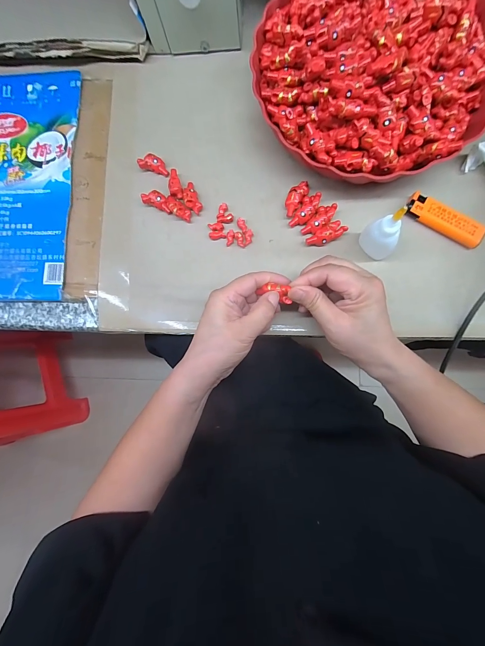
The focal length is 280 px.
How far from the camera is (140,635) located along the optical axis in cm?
15.8

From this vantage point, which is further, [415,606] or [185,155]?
[185,155]

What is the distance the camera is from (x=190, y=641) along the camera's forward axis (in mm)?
148

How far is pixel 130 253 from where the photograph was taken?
0.326m

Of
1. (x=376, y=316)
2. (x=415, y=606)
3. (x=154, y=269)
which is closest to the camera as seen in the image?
(x=415, y=606)

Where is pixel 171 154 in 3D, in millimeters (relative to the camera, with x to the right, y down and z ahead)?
(-85, -202, 336)

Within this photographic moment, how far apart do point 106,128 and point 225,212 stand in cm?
19.1

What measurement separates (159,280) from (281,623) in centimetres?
29.2

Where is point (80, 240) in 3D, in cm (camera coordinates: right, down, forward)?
(-19.2, -9.8, 33.4)

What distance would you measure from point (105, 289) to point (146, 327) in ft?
0.221

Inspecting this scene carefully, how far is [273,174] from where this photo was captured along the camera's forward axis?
323 millimetres

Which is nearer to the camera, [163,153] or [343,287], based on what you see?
[343,287]

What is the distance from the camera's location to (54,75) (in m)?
0.358

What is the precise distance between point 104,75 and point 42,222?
204 millimetres

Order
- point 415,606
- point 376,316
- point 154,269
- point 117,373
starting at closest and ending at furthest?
point 415,606
point 376,316
point 154,269
point 117,373

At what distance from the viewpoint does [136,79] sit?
13.90 inches

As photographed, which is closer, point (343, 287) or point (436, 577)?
point (436, 577)

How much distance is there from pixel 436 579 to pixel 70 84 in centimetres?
57.9

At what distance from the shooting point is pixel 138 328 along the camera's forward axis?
1.062 ft

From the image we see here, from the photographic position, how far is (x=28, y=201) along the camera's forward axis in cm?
34.5

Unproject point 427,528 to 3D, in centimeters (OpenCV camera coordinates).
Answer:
(11.8, 13.1, 17.9)

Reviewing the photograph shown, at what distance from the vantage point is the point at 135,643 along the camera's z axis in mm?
155

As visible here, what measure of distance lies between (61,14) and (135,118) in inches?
8.95
